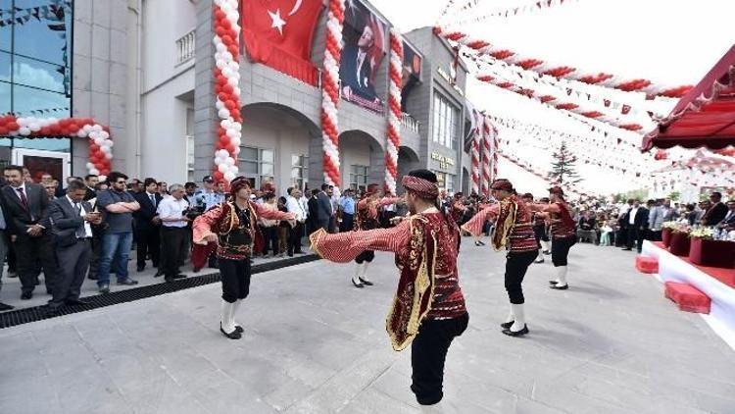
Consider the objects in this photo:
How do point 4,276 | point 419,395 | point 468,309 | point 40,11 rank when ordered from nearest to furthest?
1. point 419,395
2. point 468,309
3. point 4,276
4. point 40,11

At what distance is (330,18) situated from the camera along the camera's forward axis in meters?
12.2

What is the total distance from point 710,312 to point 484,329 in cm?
376

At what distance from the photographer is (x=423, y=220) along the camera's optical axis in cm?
209

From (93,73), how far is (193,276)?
31.7 ft

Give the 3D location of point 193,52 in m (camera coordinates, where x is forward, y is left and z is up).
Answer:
(10.48, 5.30, 4.70)

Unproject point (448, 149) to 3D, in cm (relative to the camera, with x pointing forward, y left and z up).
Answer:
(2327, -547, 388)

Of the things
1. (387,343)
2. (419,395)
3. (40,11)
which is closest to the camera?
(419,395)

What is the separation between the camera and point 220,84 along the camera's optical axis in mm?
8984

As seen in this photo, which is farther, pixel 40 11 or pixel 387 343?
pixel 40 11

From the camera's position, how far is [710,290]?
5.25m

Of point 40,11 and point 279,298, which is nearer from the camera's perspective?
point 279,298

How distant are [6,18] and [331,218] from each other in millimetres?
11652

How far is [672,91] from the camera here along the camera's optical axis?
7.93m

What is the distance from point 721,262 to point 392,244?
759 centimetres

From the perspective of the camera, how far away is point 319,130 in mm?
12617

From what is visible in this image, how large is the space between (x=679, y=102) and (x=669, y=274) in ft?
14.6

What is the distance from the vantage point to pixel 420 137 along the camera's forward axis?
781 inches

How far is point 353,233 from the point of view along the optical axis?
2.06m

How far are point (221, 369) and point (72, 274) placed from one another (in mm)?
3256

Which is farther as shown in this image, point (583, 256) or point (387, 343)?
point (583, 256)

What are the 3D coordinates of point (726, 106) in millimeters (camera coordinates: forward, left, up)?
(4820, -5035, 1408)

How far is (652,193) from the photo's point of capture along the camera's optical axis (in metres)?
26.5
